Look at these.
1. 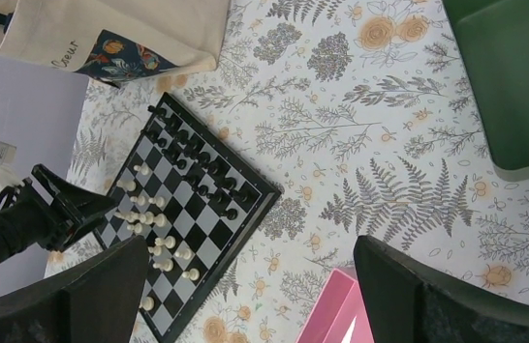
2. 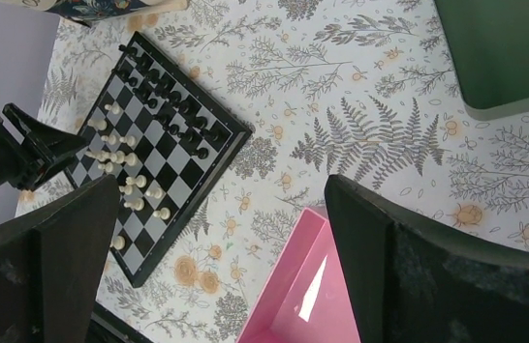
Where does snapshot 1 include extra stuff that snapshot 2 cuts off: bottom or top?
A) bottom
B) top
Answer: B
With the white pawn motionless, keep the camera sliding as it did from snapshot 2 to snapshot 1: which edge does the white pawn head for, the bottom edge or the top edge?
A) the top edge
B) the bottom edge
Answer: B
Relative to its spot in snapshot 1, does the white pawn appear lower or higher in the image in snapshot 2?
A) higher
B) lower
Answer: A
